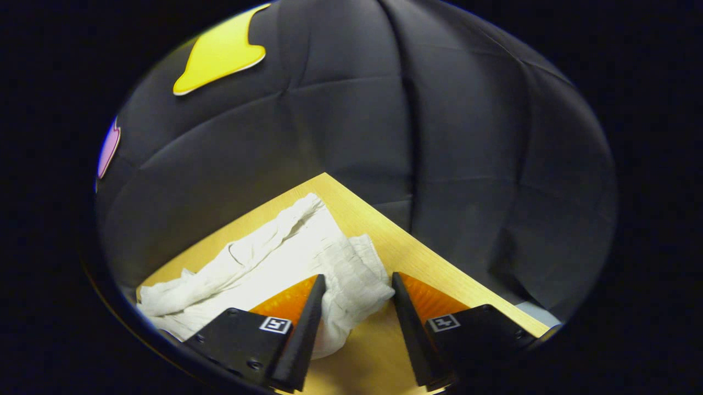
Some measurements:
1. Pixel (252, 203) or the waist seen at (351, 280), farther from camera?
Pixel (252, 203)
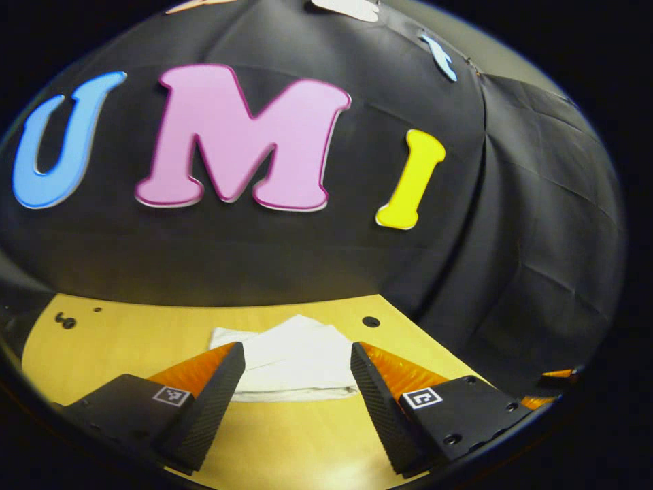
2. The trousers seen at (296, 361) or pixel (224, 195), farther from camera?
The trousers seen at (296, 361)
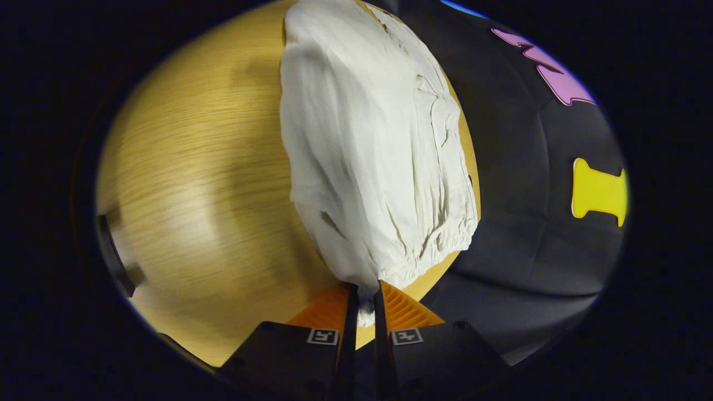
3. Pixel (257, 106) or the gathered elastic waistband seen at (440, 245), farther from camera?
The gathered elastic waistband seen at (440, 245)
